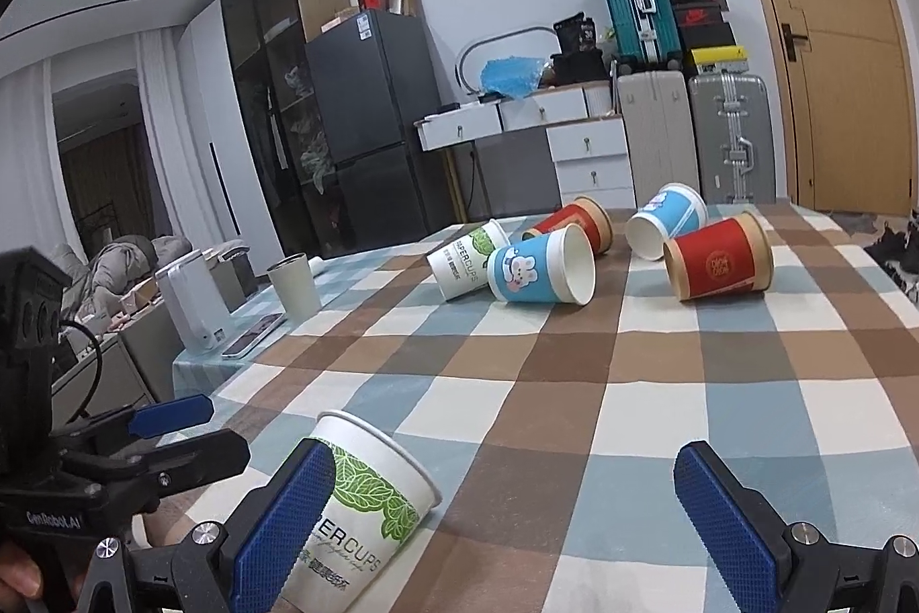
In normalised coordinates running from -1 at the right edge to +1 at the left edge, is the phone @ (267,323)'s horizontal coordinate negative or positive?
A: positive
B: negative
A
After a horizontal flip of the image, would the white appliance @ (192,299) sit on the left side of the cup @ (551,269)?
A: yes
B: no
B
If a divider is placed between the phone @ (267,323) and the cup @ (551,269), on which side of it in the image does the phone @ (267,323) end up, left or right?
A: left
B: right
A
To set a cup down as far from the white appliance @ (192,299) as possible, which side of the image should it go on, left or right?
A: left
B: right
B
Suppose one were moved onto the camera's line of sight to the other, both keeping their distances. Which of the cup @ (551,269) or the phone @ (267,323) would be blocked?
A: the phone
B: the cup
A
